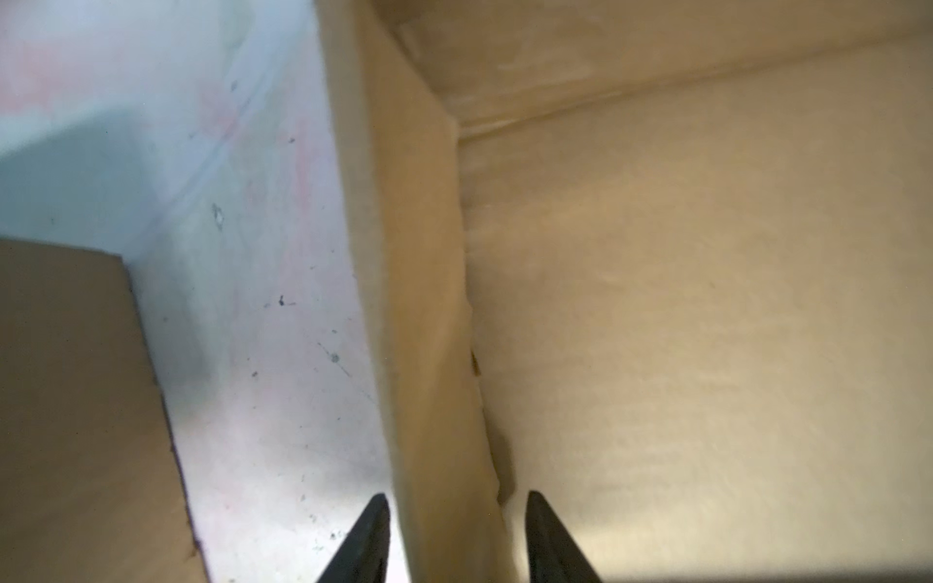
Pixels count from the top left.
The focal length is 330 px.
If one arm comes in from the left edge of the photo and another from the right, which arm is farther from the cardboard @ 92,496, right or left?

Right.

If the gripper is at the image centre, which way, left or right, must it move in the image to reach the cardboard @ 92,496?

Left.

